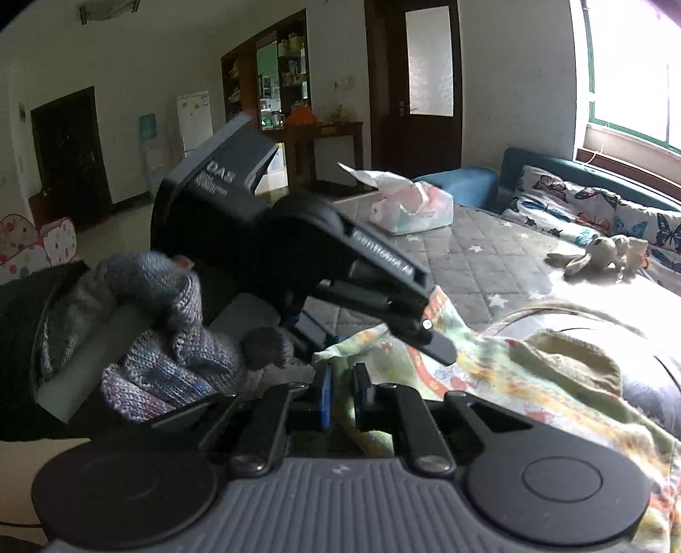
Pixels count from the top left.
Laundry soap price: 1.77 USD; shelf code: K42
<question>Which sits closer to the camera, the surface at (464, 51) or the surface at (106, 108), in this frame? Answer in JSON.</question>
<answer>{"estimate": "surface at (464, 51)"}</answer>
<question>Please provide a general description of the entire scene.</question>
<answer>The photograph shows a bright living room with pale walls, dark wooden doors, a blue sofa beside a window, and a grey quilted surface with a star pattern. In the foreground, black gripper jaws are positioned near a colourful patterned cloth, while another black device and a grey knitted item appear on the left. A wooden shelving unit and a white appliance are visible in the background.</answer>
<question>Quick one: depth of the spot located at (570, 353) in mm? Roughly is fine. Answer in JSON.</question>
<answer>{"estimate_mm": 234}</answer>
<question>Which is further off, the surface at (393, 472) or the surface at (334, 154)? Answer in JSON.</question>
<answer>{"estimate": "surface at (334, 154)"}</answer>
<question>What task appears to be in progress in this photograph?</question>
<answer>A piece of patterned fabric appears to be handled with grippers, possibly in order to fold or arrange it.</answer>
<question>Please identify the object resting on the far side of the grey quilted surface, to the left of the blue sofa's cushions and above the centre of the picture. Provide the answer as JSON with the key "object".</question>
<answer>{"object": "pack of tissues"}</answer>
<question>Figure out the depth difference between the tissue pack located at (409, 209) and the closer surface at (150, 399)
Report lengths in mm. Roughly is fine. Answer in JSON.</question>
<answer>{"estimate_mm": 379}</answer>
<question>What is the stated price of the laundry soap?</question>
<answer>The stated price of the laundry soap is 1.77 USD.</answer>
